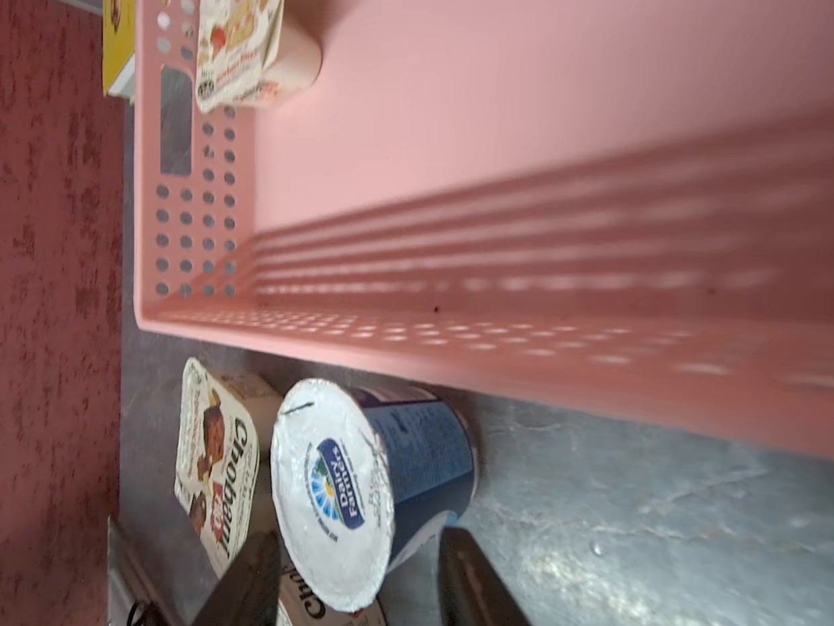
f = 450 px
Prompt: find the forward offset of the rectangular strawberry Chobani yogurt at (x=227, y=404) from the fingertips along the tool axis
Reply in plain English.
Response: 158 mm more.

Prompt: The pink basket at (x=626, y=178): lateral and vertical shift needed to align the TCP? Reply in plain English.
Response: Adjust 87 mm to the right and 56 mm up.

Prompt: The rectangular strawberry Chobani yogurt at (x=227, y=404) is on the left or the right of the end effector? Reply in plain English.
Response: Looks like left.

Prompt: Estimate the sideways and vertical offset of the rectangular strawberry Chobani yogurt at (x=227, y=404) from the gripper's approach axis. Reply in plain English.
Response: The alignment correction needed for the rectangular strawberry Chobani yogurt at (x=227, y=404) in the gripper's own frame is 78 mm to the left and 89 mm down.

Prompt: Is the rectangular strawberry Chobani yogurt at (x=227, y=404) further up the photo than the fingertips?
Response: Yes.

